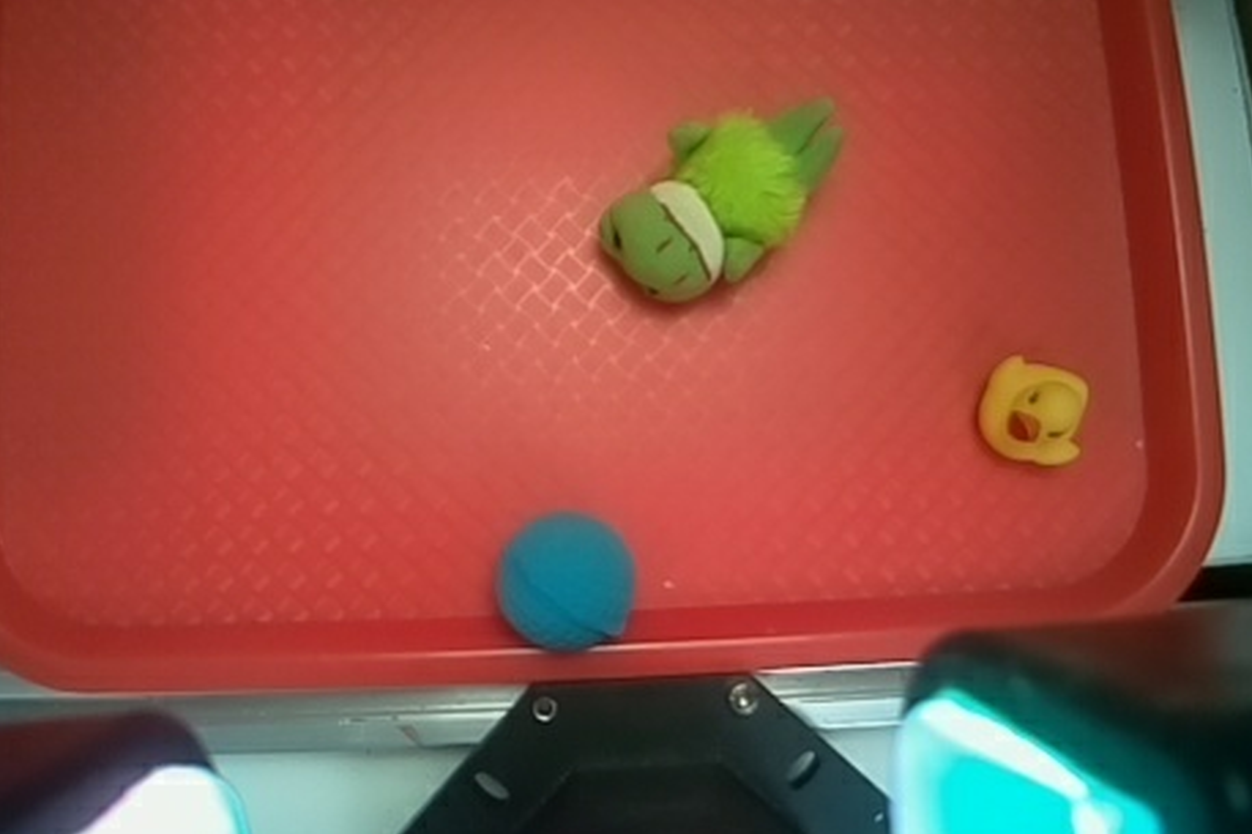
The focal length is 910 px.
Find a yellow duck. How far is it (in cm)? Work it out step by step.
Location: (1031, 411)
Opposite edges: (978, 402), (1081, 419)
Span in pixels = √((1081 - 978)² + (419 - 402)²) = 104 px
Actual span ≈ 3.0 cm
Distance = focal length × actual span / span in pixels = 910 × 3.0 / 104 = 26.2 cm
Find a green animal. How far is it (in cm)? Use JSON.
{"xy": [720, 206], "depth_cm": 26.7}
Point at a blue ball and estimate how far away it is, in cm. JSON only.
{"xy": [569, 578], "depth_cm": 25.5}
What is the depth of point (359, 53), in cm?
29.0
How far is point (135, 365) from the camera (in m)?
0.28
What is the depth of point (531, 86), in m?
0.29
